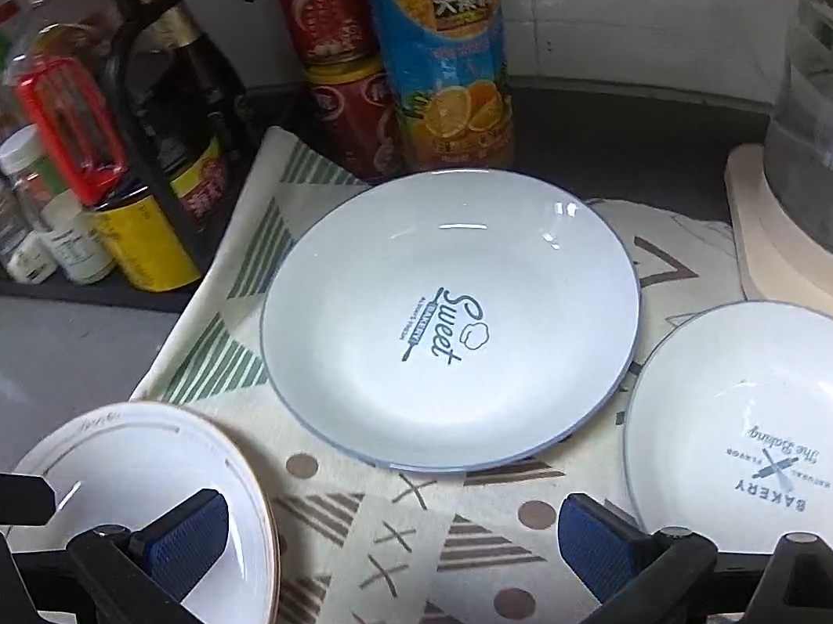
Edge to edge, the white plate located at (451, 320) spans 19.8cm.
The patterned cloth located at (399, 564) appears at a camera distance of 25.8cm.
